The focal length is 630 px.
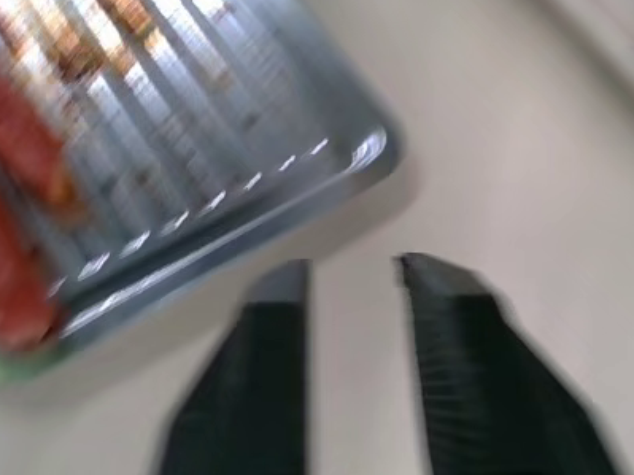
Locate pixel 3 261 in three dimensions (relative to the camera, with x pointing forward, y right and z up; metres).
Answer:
(0.156, -0.077, -0.006)

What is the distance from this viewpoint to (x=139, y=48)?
0.212 metres

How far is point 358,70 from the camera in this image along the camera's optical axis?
210 millimetres

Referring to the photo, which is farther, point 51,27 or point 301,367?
point 51,27

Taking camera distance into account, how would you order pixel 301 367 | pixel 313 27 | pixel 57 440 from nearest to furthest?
pixel 301 367 → pixel 57 440 → pixel 313 27

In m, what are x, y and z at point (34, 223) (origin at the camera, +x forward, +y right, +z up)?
(0.179, -0.080, 0.004)

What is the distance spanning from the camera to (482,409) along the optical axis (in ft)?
0.214

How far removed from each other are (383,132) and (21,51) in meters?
0.123

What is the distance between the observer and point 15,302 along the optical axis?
0.152 m

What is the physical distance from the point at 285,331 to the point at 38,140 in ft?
0.441

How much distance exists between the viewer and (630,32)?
0.644ft

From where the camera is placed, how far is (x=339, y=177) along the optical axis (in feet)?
0.636

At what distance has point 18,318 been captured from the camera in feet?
0.497

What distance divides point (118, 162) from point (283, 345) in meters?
0.138

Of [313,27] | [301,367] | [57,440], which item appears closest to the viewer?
[301,367]

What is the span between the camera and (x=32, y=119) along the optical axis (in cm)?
18.0

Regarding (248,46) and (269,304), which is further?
(248,46)

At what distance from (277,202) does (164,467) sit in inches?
5.09

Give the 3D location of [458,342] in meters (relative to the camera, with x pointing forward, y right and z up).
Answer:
(0.073, 0.016, -0.012)

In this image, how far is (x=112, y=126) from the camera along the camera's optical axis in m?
0.199

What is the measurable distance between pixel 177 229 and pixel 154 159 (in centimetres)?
2.6

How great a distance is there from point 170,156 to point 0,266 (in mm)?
61
